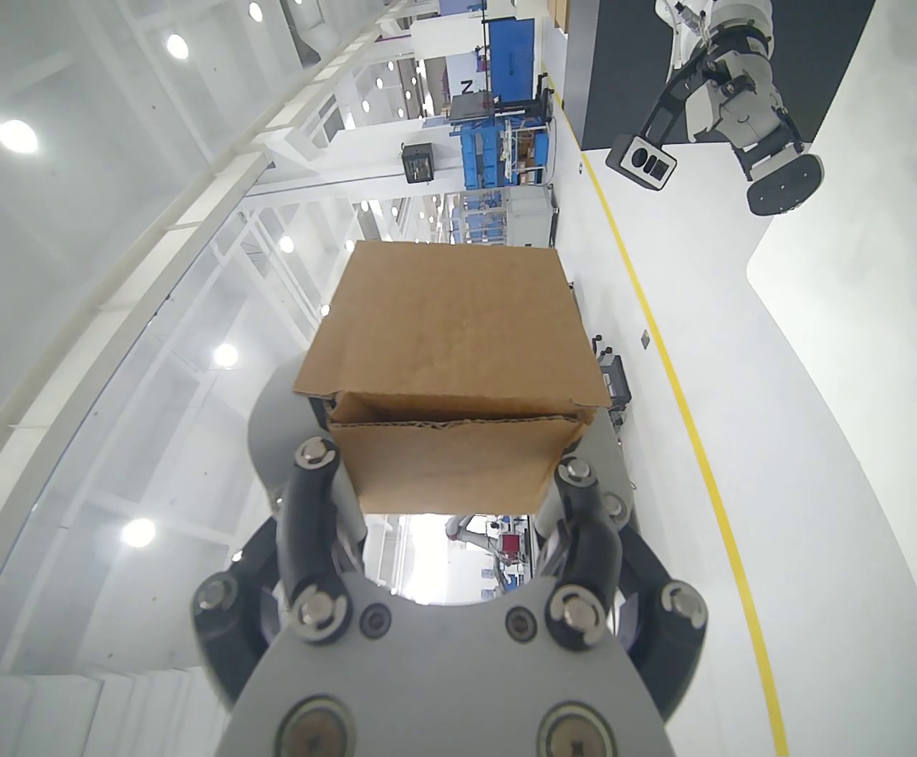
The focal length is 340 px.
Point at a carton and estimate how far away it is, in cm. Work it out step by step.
Position in the image: (449, 338)
Edges: (296, 378), (602, 378)
Span in the image = 602 - 296 = 306 px
Actual span: about 8.8 cm
Distance = focal length * actual span / span in the image = 340 * 8.8 / 306 = 9.8 cm
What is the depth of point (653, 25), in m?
0.729
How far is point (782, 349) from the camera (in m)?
1.307
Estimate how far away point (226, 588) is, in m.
0.073
